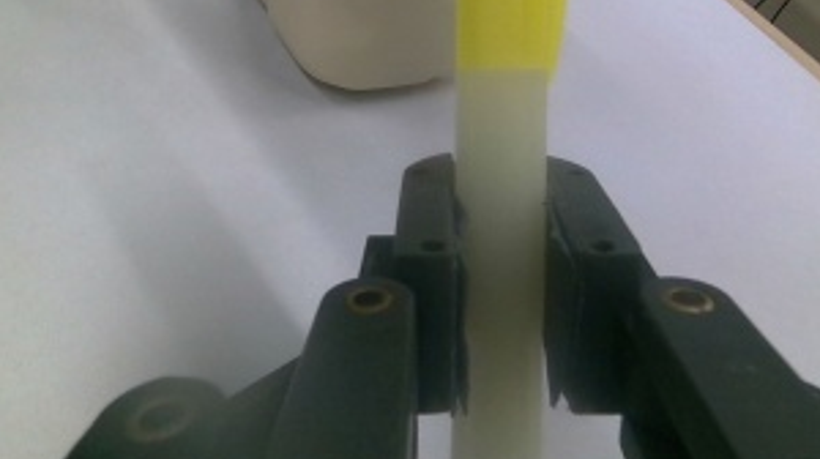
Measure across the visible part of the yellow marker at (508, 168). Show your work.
True size ≈ 1.3 cm
Opposite edges: (457, 168), (545, 169)
Size in the image = sqrt((545 - 457)^2 + (169 - 168)^2) = 88 px
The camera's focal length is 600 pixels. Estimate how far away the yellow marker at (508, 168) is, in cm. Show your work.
Distance = focal length * true size / size in the image = 600 * 1.3 / 88 = 8.9 cm
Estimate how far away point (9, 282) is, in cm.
13.0
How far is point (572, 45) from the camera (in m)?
0.296
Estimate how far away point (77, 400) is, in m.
0.120
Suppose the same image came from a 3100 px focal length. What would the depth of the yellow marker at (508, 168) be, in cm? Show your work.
Distance = focal length * true size / size in the image = 3100 * 1.3 / 88 = 45.8 cm
